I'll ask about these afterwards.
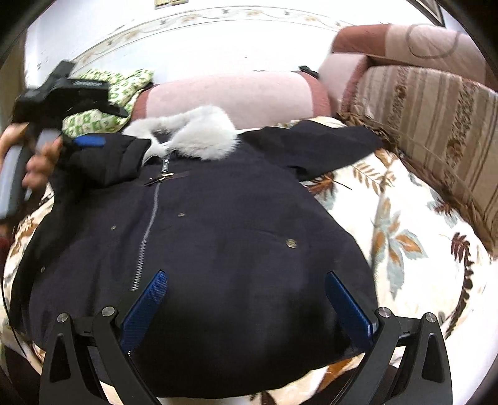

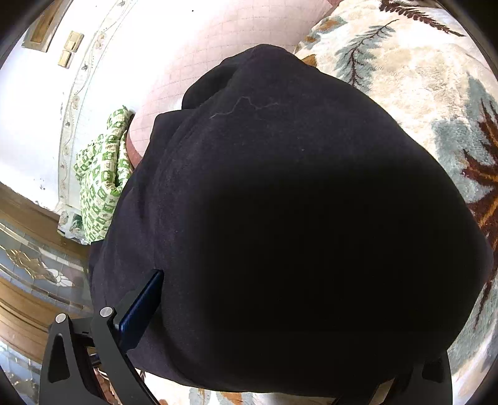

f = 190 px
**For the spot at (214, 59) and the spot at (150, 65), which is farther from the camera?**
spot at (150, 65)

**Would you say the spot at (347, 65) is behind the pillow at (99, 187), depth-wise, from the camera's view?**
No.

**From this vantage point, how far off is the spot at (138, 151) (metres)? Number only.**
0.464

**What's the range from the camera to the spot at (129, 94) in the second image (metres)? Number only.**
0.531

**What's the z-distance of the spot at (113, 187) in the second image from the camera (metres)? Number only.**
0.442

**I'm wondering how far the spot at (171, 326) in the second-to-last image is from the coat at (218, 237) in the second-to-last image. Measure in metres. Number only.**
0.105

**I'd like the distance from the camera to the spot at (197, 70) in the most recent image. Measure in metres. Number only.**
0.321

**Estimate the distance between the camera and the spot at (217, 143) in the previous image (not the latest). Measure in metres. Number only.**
0.396

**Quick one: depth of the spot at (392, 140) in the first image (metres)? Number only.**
0.446

